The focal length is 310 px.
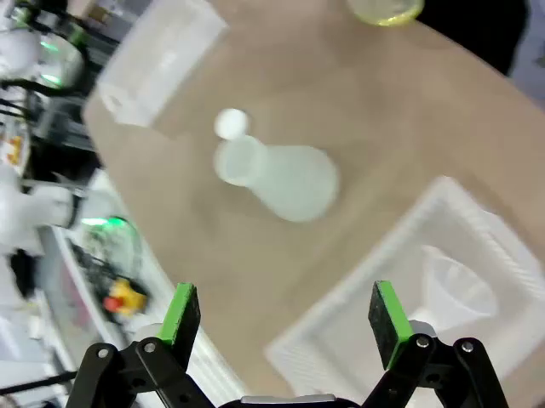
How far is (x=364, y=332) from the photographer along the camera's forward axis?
0.37 meters

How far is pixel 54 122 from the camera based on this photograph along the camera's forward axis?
1.47 m

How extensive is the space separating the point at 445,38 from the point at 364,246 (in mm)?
321

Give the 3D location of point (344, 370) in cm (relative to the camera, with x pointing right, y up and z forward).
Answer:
(9.6, -22.3, 37.8)

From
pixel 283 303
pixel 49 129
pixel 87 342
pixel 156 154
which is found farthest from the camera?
pixel 49 129

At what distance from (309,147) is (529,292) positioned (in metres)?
0.35

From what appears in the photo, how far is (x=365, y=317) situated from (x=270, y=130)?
0.996ft

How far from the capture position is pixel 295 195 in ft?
1.14

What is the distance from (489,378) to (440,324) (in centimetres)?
31.0

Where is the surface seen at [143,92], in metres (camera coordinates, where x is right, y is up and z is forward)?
(-0.250, 0.222, 0.519)

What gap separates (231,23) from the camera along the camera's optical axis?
1.721 feet

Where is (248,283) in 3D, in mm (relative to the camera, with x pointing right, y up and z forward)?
(-40, -113, 455)

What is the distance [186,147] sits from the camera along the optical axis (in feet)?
1.77

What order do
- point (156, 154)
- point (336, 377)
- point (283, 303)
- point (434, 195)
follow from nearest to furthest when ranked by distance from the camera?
point (434, 195)
point (336, 377)
point (283, 303)
point (156, 154)

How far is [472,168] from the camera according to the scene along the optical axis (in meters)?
0.32

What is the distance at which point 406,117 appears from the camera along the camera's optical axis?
367 millimetres

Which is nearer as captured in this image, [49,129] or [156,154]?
[156,154]

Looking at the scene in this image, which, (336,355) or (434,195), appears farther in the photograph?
(336,355)

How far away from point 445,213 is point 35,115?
205.8cm

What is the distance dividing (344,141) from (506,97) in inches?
9.39

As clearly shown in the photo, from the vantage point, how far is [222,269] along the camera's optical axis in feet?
1.57

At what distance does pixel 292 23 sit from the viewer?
0.46 metres
